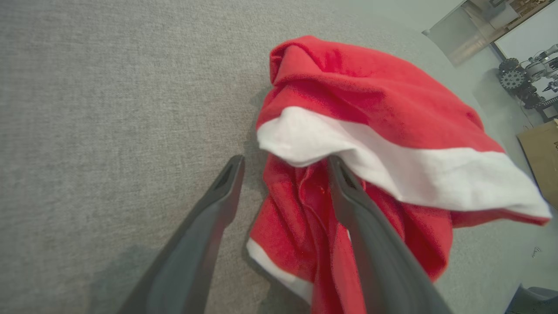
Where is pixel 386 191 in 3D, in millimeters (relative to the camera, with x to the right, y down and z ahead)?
(54, 21, 104)

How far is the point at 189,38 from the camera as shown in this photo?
0.486ft

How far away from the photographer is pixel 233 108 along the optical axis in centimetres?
13.9

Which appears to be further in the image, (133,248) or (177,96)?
(177,96)

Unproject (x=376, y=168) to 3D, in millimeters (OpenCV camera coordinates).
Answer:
(47, 9, 101)

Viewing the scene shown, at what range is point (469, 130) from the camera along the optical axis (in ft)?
0.34

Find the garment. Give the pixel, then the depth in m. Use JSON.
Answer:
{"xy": [370, 113], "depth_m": 0.094}

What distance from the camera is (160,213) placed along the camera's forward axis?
0.10 meters

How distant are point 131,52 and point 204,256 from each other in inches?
4.97

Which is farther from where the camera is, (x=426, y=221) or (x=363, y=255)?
(x=426, y=221)

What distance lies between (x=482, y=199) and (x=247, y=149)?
0.12 m

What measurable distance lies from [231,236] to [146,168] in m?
0.05

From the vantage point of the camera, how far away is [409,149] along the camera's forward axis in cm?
9.0

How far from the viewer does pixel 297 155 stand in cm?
8.9

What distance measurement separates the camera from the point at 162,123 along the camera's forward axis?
0.12m

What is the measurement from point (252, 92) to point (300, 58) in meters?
0.06

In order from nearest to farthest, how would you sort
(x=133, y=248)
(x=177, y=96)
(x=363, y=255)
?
(x=363, y=255) → (x=133, y=248) → (x=177, y=96)

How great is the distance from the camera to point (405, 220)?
11.3 cm
